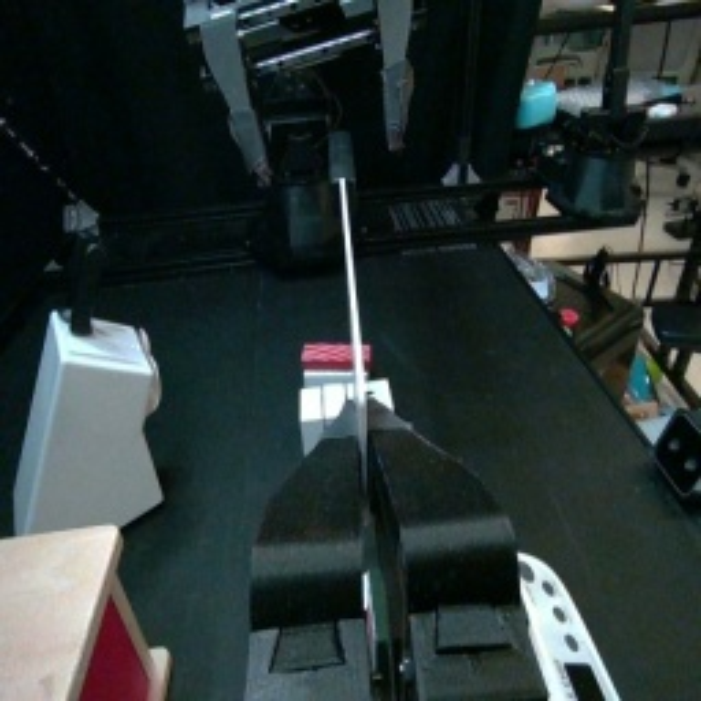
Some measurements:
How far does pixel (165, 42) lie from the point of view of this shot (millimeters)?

650 mm

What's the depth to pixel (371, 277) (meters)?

0.604 m

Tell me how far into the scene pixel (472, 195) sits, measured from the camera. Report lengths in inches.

31.1 in

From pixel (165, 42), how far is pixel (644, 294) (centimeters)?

153.4 cm

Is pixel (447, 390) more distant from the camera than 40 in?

No

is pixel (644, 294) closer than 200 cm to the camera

Yes

